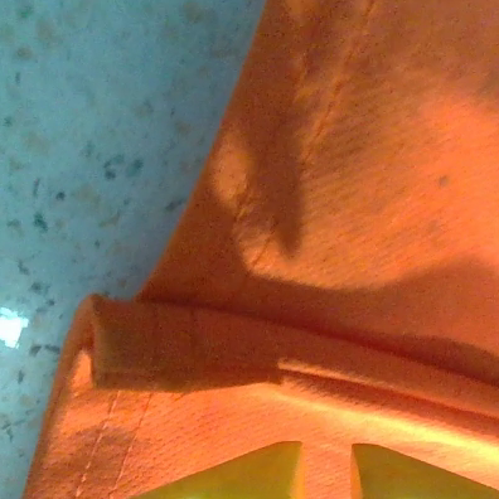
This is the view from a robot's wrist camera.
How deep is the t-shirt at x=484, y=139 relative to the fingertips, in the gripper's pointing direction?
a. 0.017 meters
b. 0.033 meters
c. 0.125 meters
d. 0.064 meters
b
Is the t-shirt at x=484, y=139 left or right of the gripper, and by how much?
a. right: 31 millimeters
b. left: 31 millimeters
a
